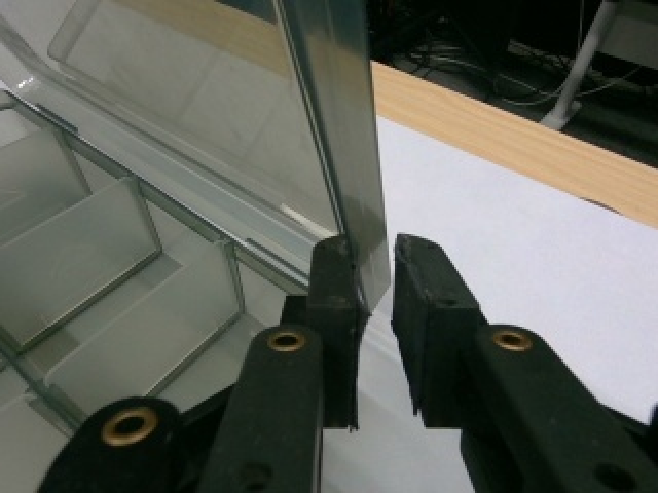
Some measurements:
(1) Is the point at (118,247) less than 10 inches away from where the picture was taken?
A: No
B: Yes
Solution: B
(2) Is the point at (642,280) less than 6 inches away from where the picture was taken?
A: No
B: Yes
Solution: A
(3) Is the point at (387,346) less than 5 inches away from where the picture was taken?
A: Yes
B: No
Solution: B
(4) Is the point at (591,136) less than 40 inches away from where the picture was taken?
A: Yes
B: No
Solution: B
(5) Is the point at (439,163) less than 5.7 inches away from where the picture was taken?
A: No
B: Yes
Solution: A
(6) Is the point at (599,161) less than 20 inches away from where the picture was taken?
A: Yes
B: No
Solution: A
(7) Range to the point at (188,237)?
A: 4 inches
B: 10 inches
C: 6 inches
Solution: C
